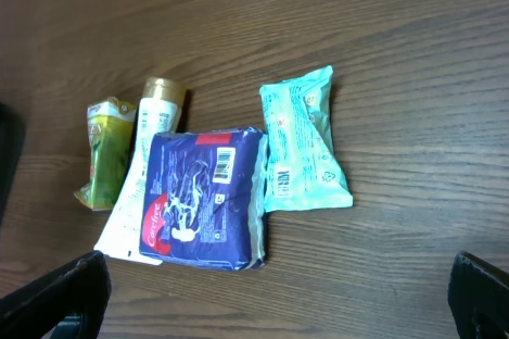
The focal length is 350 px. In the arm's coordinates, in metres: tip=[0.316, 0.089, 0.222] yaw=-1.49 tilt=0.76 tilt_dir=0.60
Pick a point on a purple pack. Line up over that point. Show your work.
Purple pack: at (204, 198)
Going straight down, the gripper lands at: (392, 235)
Error right in the image: about -0.154 m
Error up in the image: about 0.031 m
Image right, in the arm's axes = (cos(yaw), sin(yaw)) = (cos(-1.49), sin(-1.49)) = (0.081, -0.997)
Image up, in the arm's axes = (-sin(yaw), cos(yaw)) = (0.997, 0.081)
Move = error right * image right + error up * image up = -0.154 * (0.081, -0.997) + 0.031 * (0.997, 0.081) = (0.018, 0.156) m
New position = tip + move = (0.316, 0.089) + (0.018, 0.156) = (0.334, 0.245) m
Distance to move = sqrt(0.018^2 + 0.156^2) = 0.157 m
Lined up before the move (within 0.02 m)? 0.157 >= 0.02, so no
